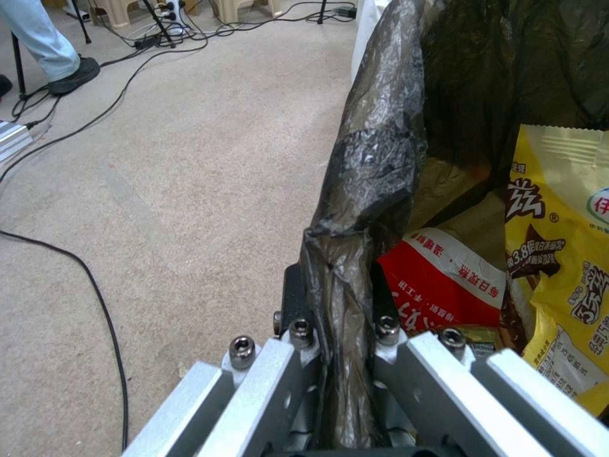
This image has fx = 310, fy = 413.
When you look at this picture and think about how far things are from the camera, which would you say is nearer, pixel <24, 390> or pixel <276, 203>?
Answer:
Should be pixel <24, 390>.
If I'm looking through this camera, how far away is pixel <206, 267>?
Answer:
Roughly 64.2 cm from the viewpoint.
Assess if pixel <163, 200> is at a larger distance from the camera than pixel <143, 129>. (yes/no)
Answer:
No
Tell me the distance from the viewpoint to pixel <185, 299>.
Answer:
Depth: 59.6 cm.
Find the distance between pixel <206, 267> and pixel <185, 299>.
Answer:
It's about 6.8 cm.
Distance of pixel <141, 179> from the lens?
Answer:
The depth is 85.5 cm.
How far is pixel <143, 129> to pixel <141, 179>?
Answer:
roughly 24.7 cm
